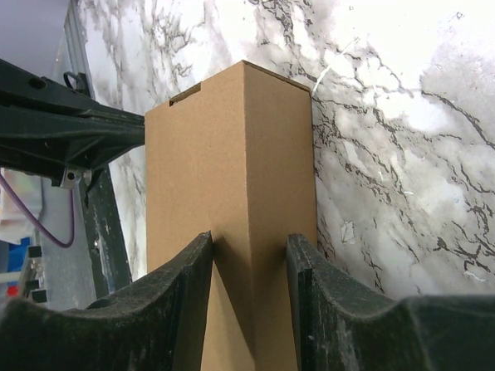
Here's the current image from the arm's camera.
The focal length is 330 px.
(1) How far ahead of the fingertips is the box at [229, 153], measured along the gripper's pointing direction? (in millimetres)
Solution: 25 mm.
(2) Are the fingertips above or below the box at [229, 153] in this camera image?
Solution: Below.
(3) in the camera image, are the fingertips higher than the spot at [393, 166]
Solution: No.
